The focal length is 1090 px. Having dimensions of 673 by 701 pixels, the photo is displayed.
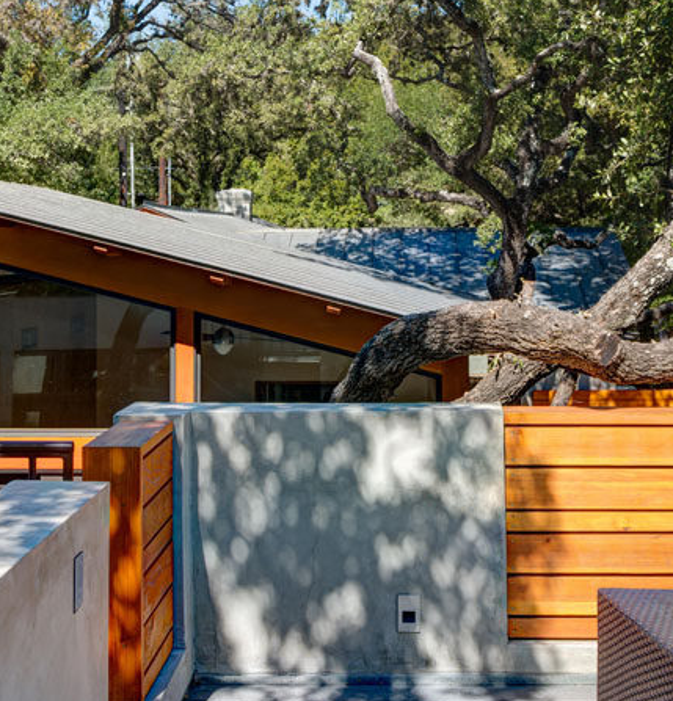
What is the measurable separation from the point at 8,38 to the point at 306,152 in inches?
281

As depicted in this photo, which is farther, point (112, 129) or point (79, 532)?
point (112, 129)

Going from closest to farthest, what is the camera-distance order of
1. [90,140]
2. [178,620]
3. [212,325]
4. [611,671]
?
[611,671] < [178,620] < [212,325] < [90,140]

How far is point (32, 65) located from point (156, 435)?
73.7 feet

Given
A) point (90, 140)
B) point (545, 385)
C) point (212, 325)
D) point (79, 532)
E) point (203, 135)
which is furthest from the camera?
point (203, 135)

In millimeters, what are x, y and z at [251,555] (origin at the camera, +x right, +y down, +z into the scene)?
(-392, 945, 5018)

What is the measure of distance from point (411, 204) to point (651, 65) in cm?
1994

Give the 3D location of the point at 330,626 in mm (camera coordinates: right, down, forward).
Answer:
(-31, 1272, 5044)

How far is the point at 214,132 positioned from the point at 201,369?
20.3 metres

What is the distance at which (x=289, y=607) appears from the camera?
503 cm

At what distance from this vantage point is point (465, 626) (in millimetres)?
5063

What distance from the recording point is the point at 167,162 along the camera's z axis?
27.8 metres

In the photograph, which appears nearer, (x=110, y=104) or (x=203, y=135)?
(x=110, y=104)

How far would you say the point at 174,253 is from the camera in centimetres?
906

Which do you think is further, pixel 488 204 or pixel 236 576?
pixel 488 204

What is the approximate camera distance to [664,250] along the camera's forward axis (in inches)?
429

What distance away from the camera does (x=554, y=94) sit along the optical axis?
16657mm

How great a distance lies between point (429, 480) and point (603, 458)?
0.79 m

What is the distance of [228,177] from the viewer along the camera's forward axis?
31.0 meters

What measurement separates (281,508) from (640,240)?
11.0 m

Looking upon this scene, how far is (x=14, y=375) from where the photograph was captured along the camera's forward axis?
9.92 m

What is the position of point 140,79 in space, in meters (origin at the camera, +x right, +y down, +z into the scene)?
(-5.42, -7.50, 29.78)

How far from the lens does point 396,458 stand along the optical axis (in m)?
4.99
